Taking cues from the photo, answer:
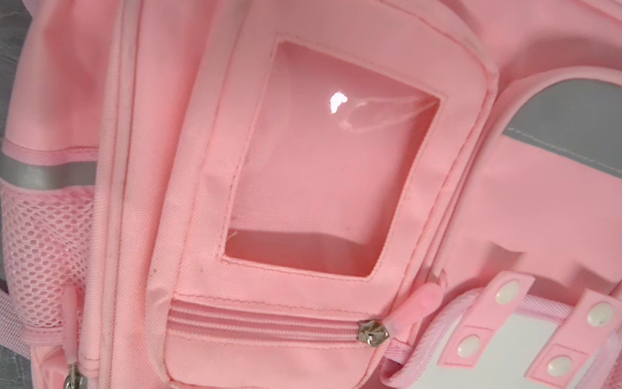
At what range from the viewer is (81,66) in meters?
0.149

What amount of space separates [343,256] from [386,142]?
50 millimetres

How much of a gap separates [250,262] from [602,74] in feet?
0.542

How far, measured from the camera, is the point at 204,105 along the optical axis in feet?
0.442

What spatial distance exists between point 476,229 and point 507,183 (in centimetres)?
2.3

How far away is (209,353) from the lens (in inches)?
6.15

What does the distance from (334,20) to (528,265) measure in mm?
146

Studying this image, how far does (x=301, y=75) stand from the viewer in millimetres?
145

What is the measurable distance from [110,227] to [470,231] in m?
0.157

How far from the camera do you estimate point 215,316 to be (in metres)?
0.153

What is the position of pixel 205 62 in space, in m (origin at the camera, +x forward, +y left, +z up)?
(0.132, 0.037, 0.043)

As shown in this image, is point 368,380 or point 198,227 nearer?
point 198,227

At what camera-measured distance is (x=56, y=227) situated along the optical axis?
0.489 feet

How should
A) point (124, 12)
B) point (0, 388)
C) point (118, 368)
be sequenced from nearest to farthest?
point (124, 12) < point (118, 368) < point (0, 388)

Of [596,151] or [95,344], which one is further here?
[596,151]

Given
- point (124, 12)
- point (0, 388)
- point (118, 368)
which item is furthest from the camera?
point (0, 388)

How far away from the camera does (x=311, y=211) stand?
0.532 ft

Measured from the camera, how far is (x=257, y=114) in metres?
0.142

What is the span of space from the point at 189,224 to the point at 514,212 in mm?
149

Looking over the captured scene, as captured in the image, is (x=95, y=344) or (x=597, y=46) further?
(x=597, y=46)

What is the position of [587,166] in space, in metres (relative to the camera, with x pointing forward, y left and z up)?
(0.191, -0.124, 0.011)

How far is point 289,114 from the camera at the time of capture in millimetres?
149

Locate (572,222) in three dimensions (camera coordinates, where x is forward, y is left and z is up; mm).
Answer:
(200, -125, -14)
